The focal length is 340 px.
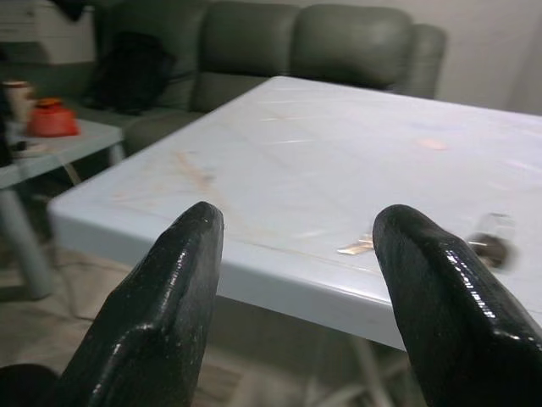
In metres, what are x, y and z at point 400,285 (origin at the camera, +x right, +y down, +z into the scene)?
(0.032, 0.021, 0.085)

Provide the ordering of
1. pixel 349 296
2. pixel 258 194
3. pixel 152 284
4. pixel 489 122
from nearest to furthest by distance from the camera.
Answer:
1. pixel 152 284
2. pixel 349 296
3. pixel 258 194
4. pixel 489 122

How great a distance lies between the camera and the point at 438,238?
73 millimetres

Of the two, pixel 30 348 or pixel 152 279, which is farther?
pixel 30 348

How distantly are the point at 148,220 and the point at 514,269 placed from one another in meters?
0.309

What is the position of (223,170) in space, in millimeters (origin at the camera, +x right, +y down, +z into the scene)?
(-56, -35, 410)

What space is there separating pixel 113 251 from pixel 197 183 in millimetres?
118

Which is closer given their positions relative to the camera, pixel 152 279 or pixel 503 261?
pixel 152 279

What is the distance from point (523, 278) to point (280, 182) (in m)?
0.238

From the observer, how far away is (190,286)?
0.216ft

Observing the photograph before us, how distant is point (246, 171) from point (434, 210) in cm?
21.0

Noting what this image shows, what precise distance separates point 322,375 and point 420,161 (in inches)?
26.29

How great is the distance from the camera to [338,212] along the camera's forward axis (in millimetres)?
341

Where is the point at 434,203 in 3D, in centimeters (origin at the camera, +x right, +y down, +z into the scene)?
(17.9, 0.4, 37.3)

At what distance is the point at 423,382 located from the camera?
0.074 metres

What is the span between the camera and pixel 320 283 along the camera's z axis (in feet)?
0.821

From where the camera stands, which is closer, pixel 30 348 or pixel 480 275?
pixel 480 275

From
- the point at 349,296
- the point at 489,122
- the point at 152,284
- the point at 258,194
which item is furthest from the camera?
the point at 489,122

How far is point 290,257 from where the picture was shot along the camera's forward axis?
0.275m

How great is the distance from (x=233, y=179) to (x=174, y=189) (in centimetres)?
6.7

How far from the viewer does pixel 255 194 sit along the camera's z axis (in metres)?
0.361

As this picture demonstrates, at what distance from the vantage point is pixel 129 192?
345mm

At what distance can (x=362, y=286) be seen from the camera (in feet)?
0.821
